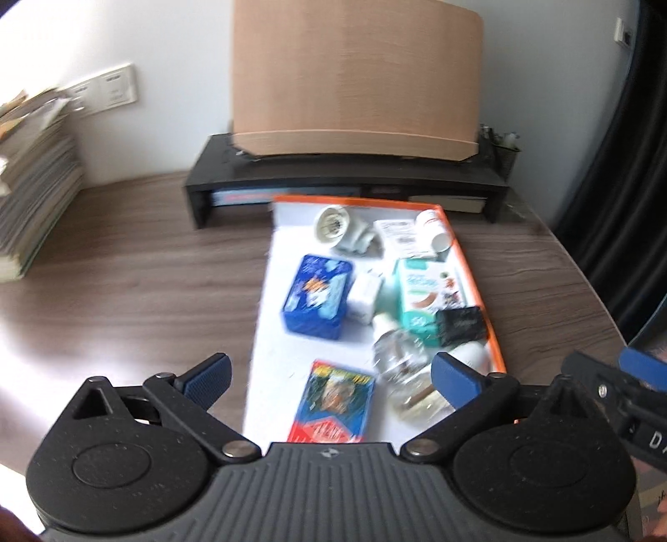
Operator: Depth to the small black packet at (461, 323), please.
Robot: It's roughly 0.266 m from the lens.
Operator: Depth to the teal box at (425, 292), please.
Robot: It's roughly 0.316 m from the lens.
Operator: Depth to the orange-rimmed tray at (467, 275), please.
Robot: It's roughly 0.320 m from the lens.
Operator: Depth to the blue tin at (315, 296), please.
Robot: It's roughly 0.303 m from the lens.
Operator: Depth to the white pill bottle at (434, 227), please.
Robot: It's roughly 0.363 m from the lens.
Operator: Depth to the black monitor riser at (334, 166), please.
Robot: It's roughly 0.411 m from the lens.
